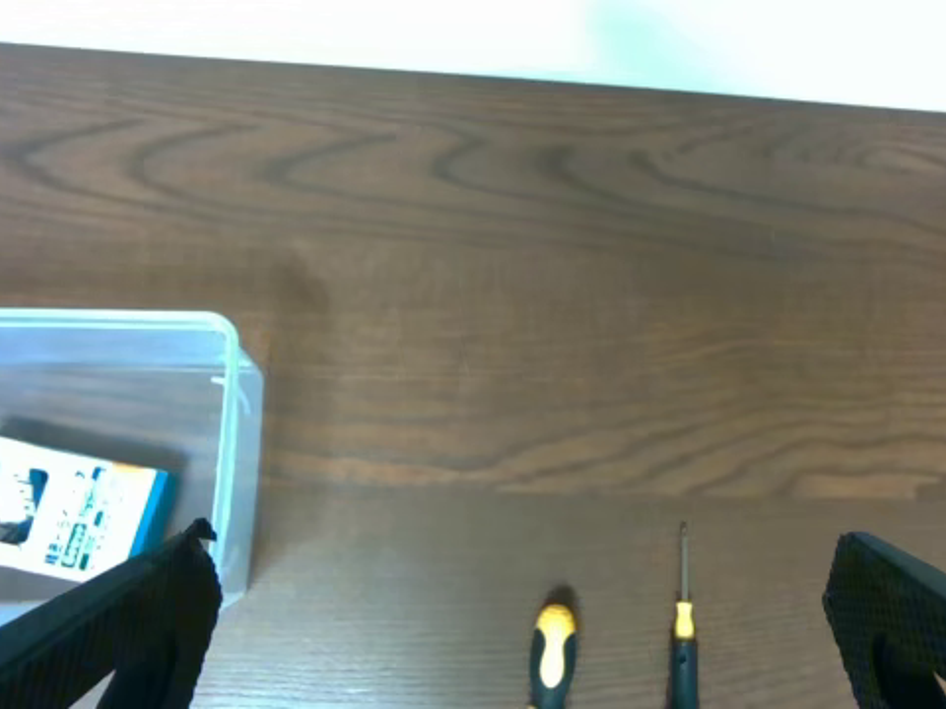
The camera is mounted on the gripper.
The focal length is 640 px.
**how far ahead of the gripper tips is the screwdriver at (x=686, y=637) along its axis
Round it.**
0.24 metres

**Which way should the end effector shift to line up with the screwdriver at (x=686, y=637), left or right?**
right

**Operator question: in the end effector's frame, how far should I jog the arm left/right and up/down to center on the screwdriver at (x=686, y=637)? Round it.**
right 0.11 metres, then down 0.29 metres

